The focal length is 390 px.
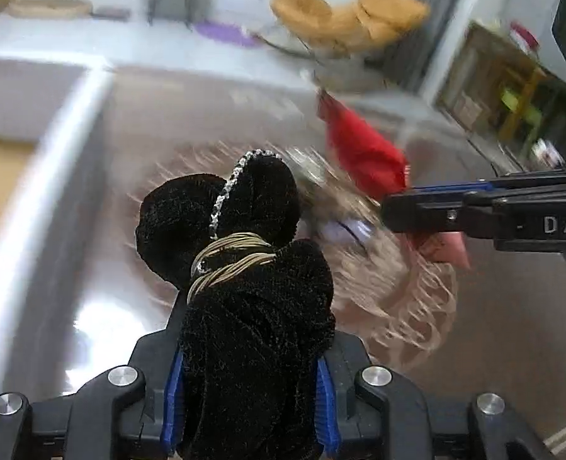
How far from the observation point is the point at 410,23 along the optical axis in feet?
6.85

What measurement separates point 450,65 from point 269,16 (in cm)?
148.9

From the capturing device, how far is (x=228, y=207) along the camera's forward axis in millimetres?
128

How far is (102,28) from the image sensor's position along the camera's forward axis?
219.1cm

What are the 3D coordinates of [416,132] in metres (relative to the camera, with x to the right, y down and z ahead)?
(0.261, -0.183, 0.703)

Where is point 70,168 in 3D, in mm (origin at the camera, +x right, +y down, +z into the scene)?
(-144, -41, 234)

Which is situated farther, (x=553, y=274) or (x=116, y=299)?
(x=553, y=274)

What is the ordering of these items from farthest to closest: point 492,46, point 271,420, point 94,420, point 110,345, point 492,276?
point 492,46 → point 492,276 → point 110,345 → point 271,420 → point 94,420

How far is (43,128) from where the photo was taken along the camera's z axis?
1.112ft

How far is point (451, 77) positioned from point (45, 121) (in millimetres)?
2784

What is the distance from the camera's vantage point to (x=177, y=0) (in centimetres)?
256.8

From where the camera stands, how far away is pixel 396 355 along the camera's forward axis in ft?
1.03

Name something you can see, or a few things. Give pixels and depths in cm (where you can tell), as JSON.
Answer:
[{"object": "red packet", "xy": [358, 145]}, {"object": "wire basket", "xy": [387, 303]}, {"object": "black velvet scrunchie", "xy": [247, 264], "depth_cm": 11.1}]

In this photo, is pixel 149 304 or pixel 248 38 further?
pixel 248 38

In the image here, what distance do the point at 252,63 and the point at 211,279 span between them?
245.4 centimetres

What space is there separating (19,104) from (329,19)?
208.7 centimetres

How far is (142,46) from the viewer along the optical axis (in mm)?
2077

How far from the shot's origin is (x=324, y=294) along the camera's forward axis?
0.11 metres
